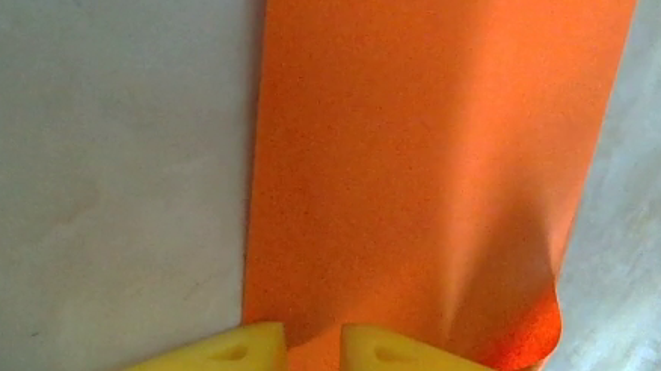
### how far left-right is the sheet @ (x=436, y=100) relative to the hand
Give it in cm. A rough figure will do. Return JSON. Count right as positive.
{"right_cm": 2}

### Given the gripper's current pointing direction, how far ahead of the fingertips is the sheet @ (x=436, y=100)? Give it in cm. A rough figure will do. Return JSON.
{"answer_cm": 2}

